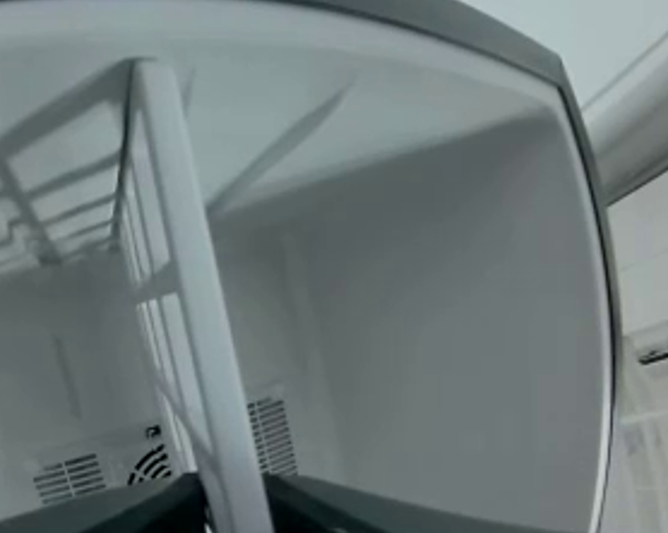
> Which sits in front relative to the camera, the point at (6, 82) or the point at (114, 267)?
The point at (6, 82)
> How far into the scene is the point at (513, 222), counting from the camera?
176 millimetres
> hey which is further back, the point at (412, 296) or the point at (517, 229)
The point at (412, 296)
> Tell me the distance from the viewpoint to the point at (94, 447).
195 millimetres
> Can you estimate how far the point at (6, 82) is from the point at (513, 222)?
196 millimetres
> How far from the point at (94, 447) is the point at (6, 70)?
244 millimetres
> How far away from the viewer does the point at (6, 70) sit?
49 millimetres
